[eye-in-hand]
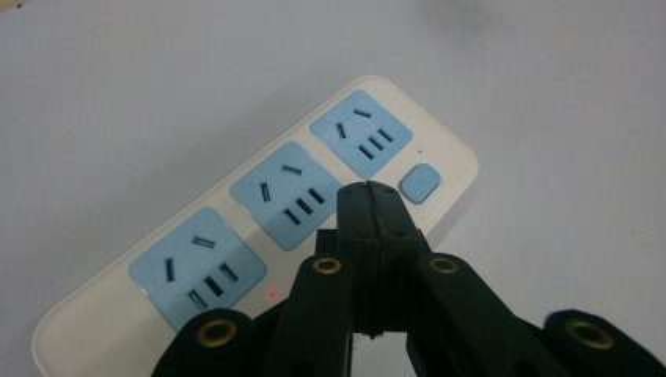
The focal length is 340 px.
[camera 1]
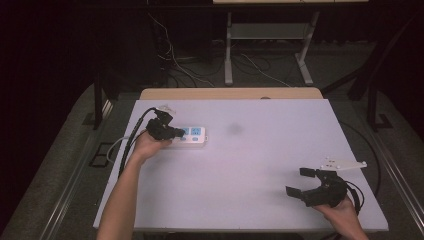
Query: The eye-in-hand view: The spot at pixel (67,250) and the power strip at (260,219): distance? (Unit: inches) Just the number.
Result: 3.4
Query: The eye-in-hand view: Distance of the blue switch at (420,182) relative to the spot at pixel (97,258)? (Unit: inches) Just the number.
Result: 5.4
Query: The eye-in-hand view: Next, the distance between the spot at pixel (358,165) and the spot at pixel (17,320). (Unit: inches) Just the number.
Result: 5.6
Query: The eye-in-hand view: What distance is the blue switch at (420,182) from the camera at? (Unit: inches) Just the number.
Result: 5.5
